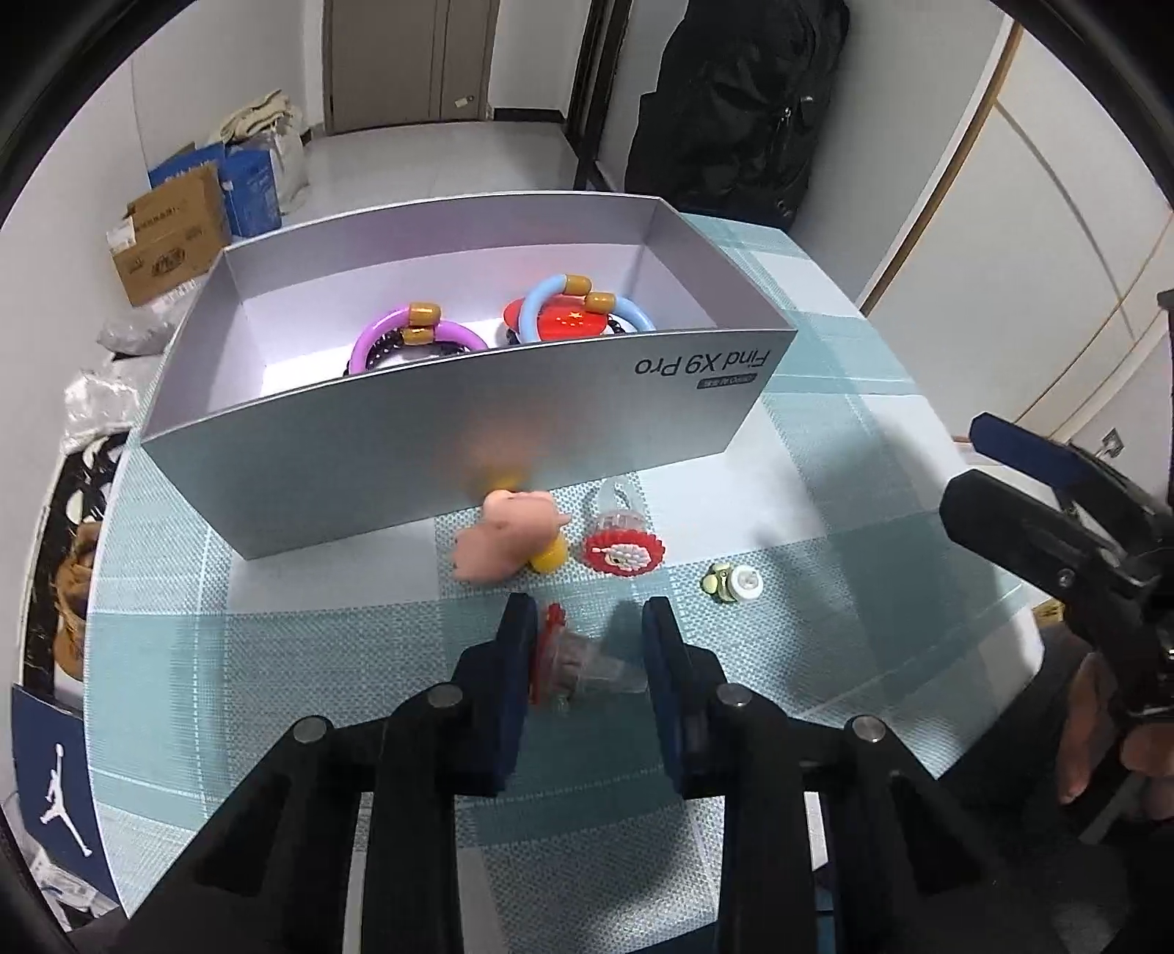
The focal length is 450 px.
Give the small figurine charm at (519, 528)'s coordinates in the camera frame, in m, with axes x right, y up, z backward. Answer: (-0.018, -0.007, -0.120)
